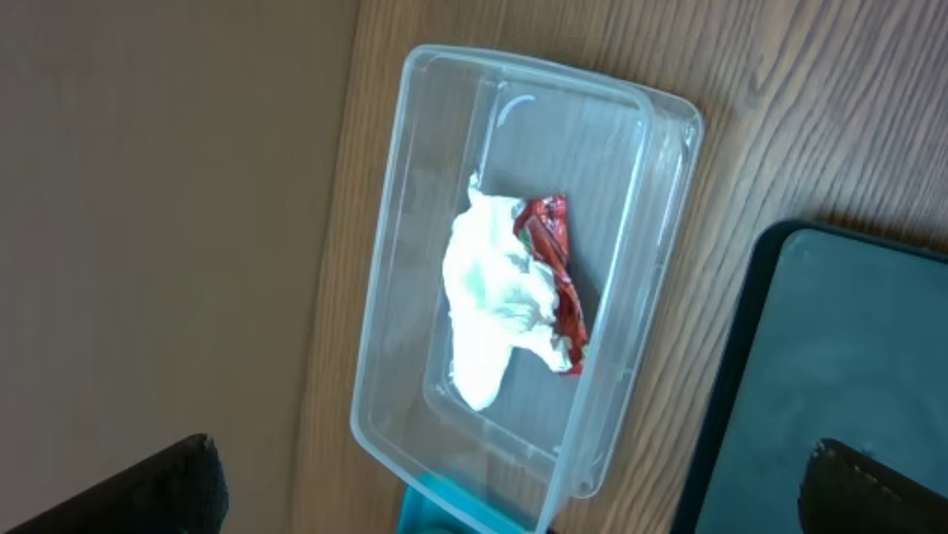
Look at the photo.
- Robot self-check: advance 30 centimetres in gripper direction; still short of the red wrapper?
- Yes
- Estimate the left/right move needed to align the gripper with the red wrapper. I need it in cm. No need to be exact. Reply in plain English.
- Measured sideways from the fingers, the position of the red wrapper is 2 centimetres right.
